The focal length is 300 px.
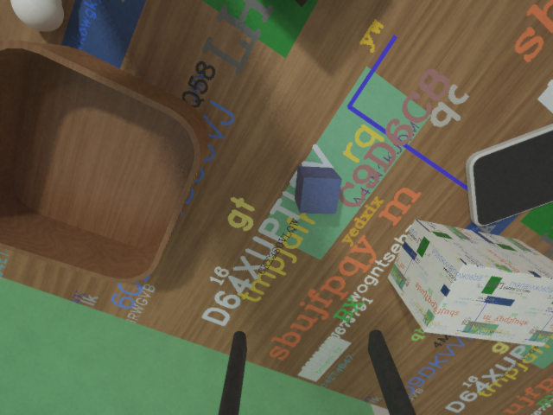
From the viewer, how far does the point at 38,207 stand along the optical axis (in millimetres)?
235

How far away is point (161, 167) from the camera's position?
0.231m

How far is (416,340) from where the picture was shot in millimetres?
339

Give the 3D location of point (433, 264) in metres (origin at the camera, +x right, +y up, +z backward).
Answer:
(0.123, -0.045, -0.239)

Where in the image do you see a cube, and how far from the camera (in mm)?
[317, 190], 223 mm

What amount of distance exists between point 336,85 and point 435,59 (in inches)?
2.90

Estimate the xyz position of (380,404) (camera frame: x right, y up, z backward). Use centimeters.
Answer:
(13.1, -24.7, -38.2)

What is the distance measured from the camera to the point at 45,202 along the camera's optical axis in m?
0.234

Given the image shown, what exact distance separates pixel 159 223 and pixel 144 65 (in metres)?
0.118

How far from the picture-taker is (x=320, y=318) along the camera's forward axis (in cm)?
31.3

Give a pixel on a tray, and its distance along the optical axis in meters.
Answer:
[91, 162], 0.224 meters

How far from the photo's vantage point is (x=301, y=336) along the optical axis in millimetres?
321

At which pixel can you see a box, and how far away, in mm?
[474, 284], 219 mm

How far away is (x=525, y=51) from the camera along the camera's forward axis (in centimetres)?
22.2

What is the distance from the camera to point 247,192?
9.78 inches

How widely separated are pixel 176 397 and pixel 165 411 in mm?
34

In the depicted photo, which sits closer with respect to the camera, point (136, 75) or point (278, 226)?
point (136, 75)

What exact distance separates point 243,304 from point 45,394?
1.346 ft

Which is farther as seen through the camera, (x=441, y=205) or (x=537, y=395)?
(x=537, y=395)
